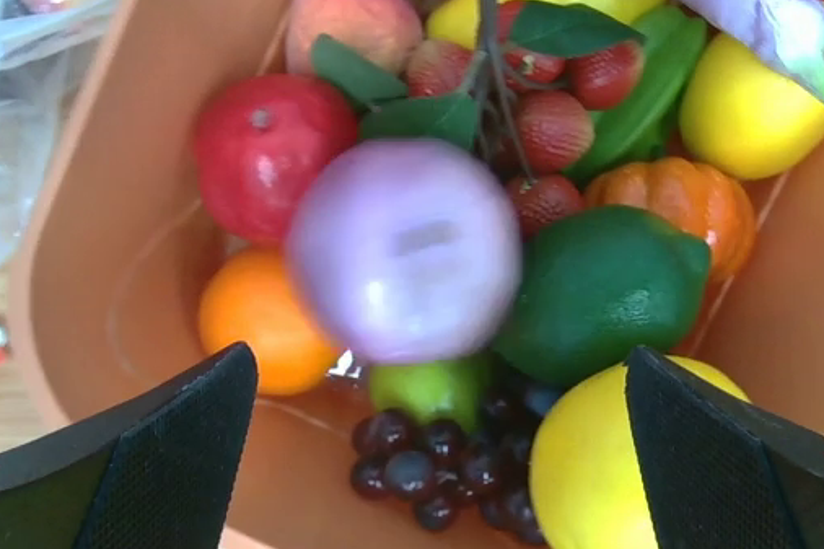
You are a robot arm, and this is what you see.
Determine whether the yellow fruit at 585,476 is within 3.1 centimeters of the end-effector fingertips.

no

